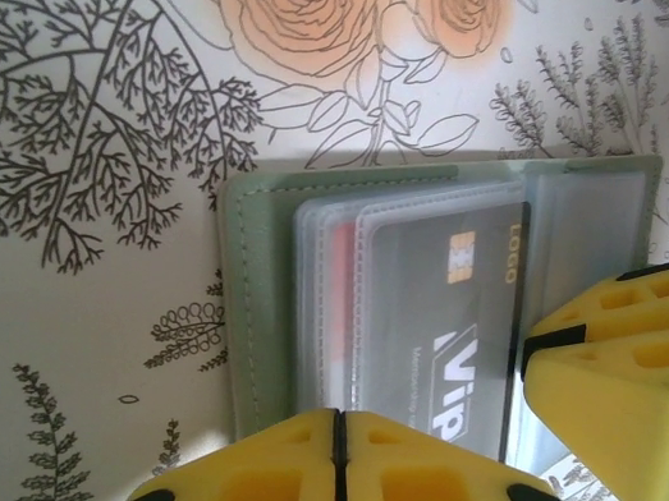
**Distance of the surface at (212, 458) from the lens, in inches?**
Looks like 2.8 inches.

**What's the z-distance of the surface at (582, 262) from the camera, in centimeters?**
Looks like 15.1 centimeters.

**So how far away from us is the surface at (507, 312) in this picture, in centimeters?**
Its depth is about 12.7 centimeters.

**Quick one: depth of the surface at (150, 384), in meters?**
Depth: 0.088 meters.

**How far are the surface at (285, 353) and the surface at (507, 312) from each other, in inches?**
Approximately 2.4 inches.

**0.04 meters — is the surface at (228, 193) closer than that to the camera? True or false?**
false

